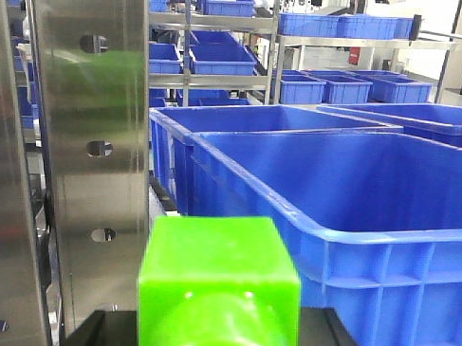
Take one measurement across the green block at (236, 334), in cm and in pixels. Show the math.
Actual span ≈ 3.0 cm
Endpoints: (138, 334), (298, 334)
Span in the image = 298 − 138 = 160 px
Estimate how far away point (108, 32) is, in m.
0.204
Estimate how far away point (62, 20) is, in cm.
19.7
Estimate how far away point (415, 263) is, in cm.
26.2
